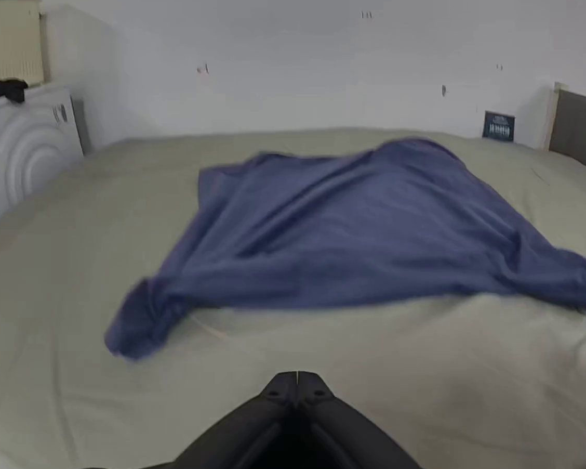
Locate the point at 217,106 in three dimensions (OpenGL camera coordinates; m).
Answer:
(-0.311, 0.527, -1.121)

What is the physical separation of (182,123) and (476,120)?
4.214 feet

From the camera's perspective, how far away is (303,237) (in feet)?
1.226

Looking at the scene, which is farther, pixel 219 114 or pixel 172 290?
pixel 219 114

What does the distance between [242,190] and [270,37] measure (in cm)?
85.9

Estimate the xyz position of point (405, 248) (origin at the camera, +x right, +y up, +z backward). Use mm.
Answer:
(140, -17, -347)

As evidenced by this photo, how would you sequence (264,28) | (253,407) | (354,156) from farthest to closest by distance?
(264,28) > (354,156) > (253,407)

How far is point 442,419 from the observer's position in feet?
0.555

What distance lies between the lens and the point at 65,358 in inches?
8.60

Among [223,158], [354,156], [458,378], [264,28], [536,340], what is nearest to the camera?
[458,378]

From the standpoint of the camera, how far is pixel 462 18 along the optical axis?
0.868 meters

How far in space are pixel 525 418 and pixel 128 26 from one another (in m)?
1.568

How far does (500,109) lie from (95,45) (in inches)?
72.34

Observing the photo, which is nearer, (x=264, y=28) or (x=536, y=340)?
(x=536, y=340)

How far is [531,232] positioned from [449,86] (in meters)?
0.985

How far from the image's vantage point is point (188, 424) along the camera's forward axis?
0.177 meters

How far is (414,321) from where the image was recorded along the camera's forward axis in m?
0.256

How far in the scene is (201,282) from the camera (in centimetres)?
27.3

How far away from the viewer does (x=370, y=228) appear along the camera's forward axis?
0.388 meters

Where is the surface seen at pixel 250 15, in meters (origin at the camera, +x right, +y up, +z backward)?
(-0.167, 0.844, -0.933)

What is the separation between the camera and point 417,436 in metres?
0.161

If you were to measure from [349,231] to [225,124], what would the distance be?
38.02 inches

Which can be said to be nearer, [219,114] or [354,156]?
[354,156]
